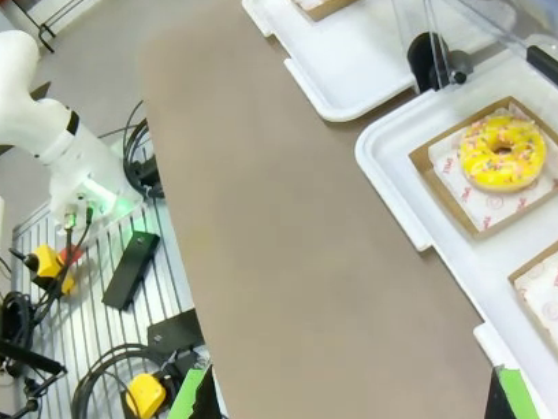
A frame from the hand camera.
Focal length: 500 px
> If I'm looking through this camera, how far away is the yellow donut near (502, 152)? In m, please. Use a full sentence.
The yellow donut near (502, 152) is at a depth of 0.483m.
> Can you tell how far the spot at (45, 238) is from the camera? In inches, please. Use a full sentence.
The spot at (45, 238) appears at a camera distance of 41.2in.
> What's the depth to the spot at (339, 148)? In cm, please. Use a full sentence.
The spot at (339, 148) lies at roughly 61.6cm from the camera.
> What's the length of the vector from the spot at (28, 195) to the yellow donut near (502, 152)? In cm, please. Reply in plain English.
Straight-line distance, the spot at (28, 195) to the yellow donut near (502, 152): 297.9cm.
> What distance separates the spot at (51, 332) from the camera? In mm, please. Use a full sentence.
The distance from the camera to the spot at (51, 332) is 889mm.
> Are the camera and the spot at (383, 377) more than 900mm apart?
No.
